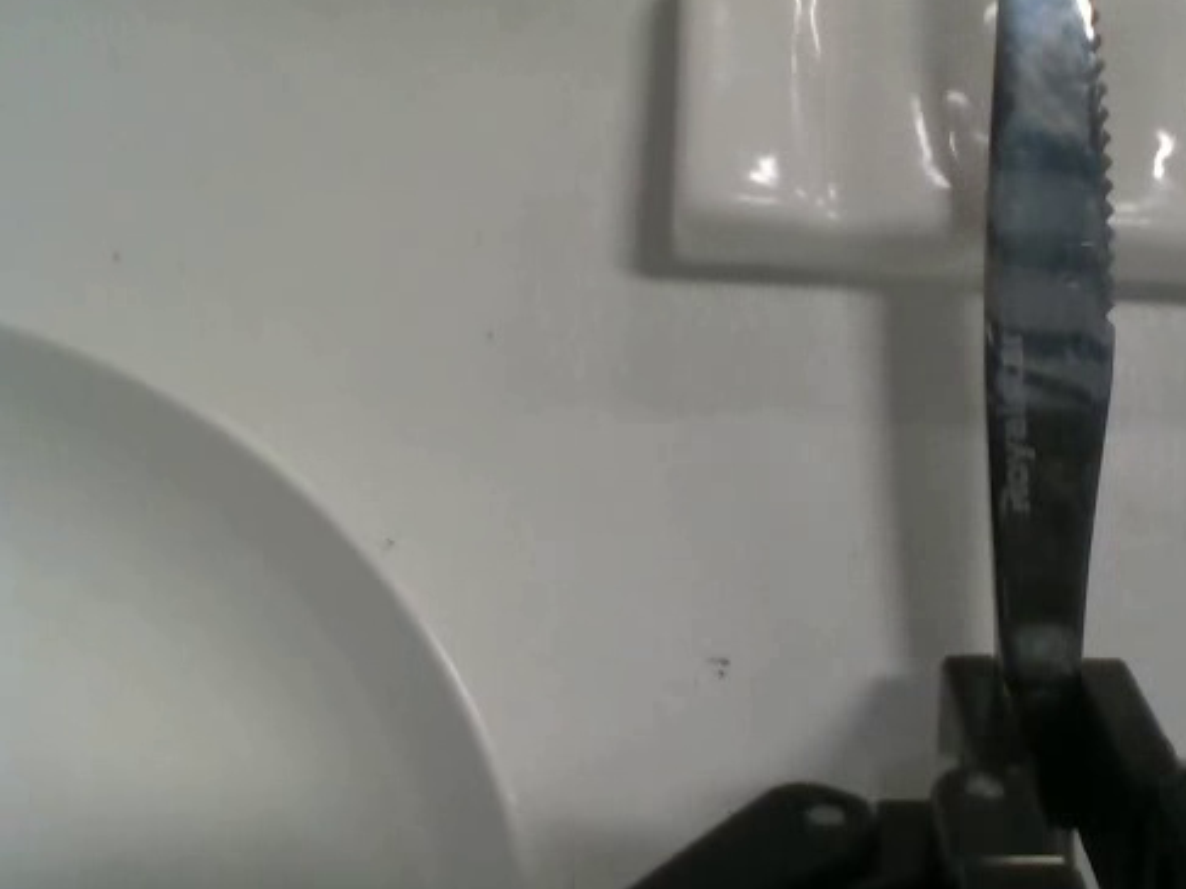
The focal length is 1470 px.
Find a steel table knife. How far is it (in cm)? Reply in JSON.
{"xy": [1048, 330], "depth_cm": 18.6}
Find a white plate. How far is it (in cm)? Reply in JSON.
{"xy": [208, 719], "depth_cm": 19.3}
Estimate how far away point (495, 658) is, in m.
0.20
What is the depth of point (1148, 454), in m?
0.22
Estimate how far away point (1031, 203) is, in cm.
18.8
